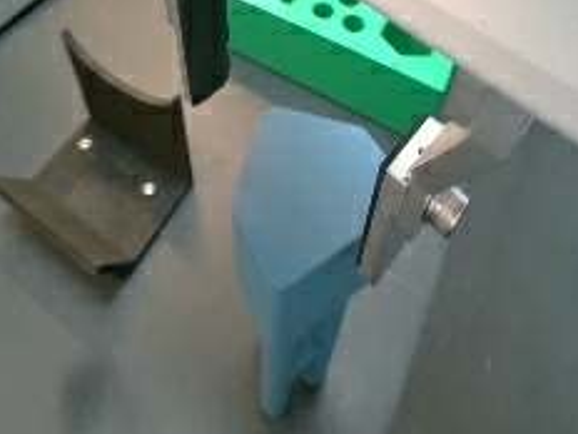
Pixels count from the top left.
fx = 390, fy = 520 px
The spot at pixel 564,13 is 229 millimetres above the work surface.
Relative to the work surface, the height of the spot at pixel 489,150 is 199 millimetres.
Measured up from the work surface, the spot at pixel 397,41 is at 28 millimetres.
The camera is 261 millimetres above the work surface.
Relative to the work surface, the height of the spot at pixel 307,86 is 0 millimetres.
